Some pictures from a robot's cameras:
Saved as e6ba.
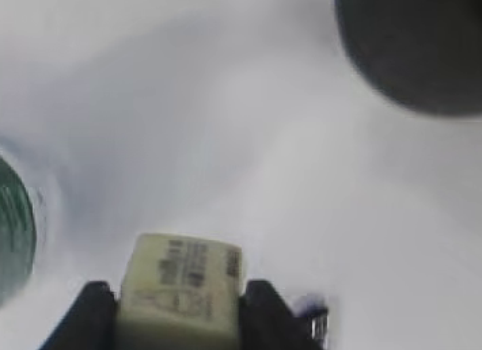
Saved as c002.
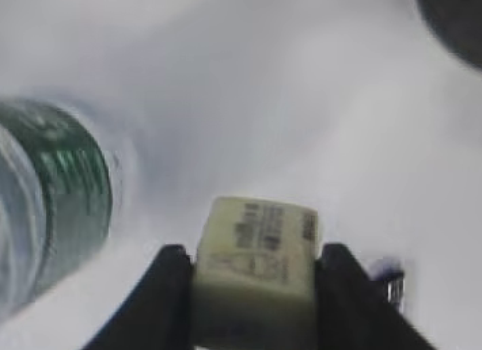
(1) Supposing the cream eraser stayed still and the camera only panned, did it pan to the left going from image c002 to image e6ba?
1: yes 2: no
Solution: 2: no
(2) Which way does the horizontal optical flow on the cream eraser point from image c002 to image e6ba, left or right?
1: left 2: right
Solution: 1: left
